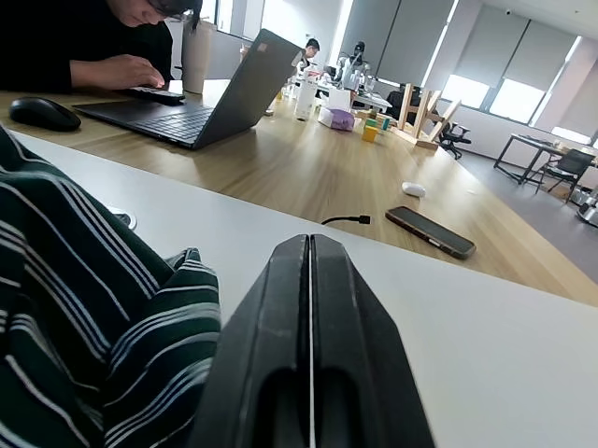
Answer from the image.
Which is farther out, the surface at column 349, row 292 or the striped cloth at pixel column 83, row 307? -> Probably the striped cloth at pixel column 83, row 307.
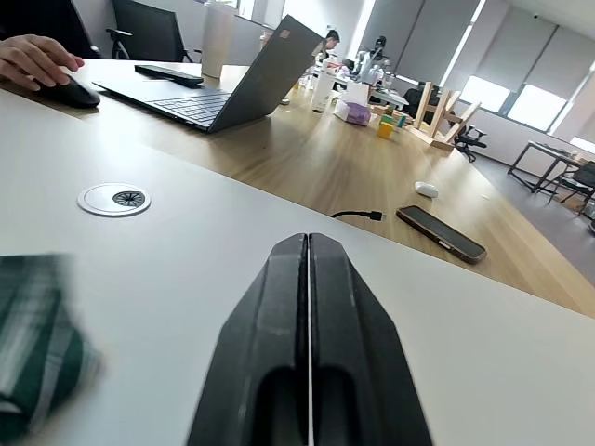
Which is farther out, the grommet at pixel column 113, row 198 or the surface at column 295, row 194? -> Probably the surface at column 295, row 194.
